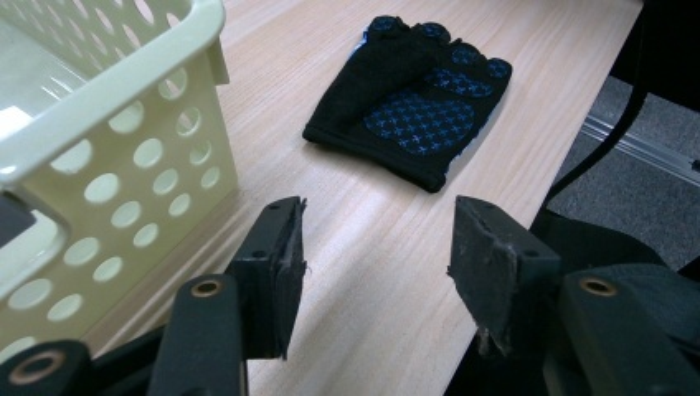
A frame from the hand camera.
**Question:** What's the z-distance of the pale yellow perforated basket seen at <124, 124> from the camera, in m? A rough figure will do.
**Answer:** I'd say 0.09 m.

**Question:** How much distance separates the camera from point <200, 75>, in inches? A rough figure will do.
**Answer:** That's 4 in.

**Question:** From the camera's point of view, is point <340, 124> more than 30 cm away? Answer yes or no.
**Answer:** no

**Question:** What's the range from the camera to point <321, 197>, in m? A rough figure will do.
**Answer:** Its depth is about 0.16 m.

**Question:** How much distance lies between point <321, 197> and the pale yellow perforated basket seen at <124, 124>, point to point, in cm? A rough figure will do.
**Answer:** Around 9 cm.

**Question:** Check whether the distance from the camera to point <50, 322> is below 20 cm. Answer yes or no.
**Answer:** yes

